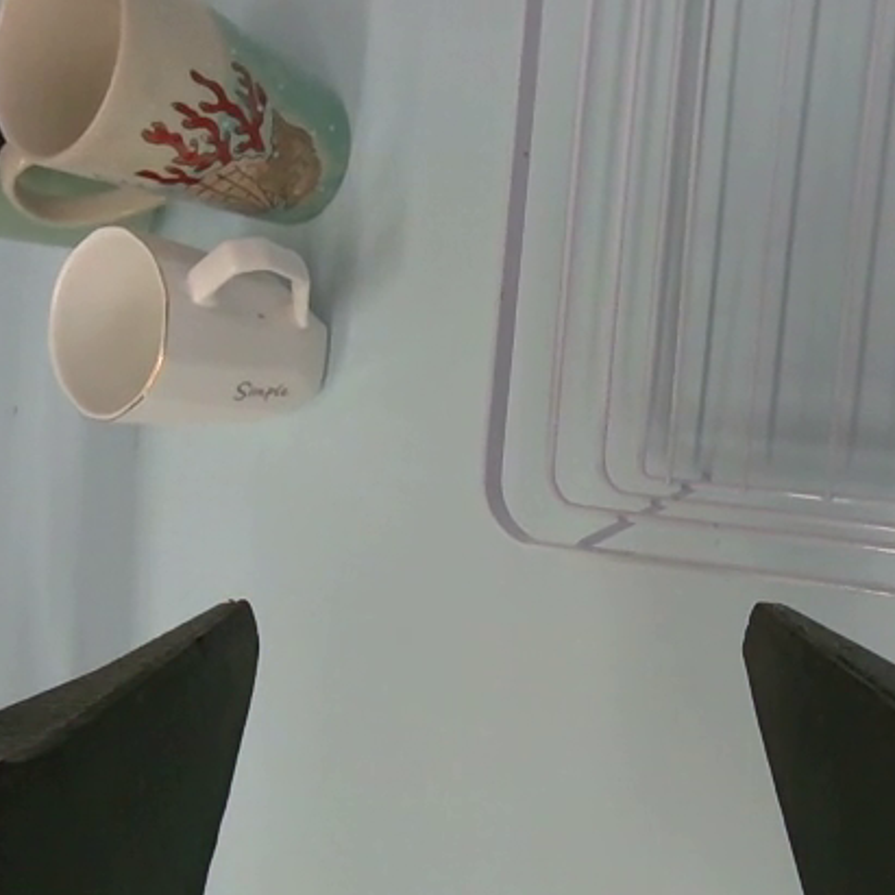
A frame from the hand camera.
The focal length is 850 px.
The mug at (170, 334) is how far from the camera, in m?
0.348 metres
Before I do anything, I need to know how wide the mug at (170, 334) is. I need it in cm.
7.6 centimetres
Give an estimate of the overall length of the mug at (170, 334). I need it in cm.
12.7 centimetres
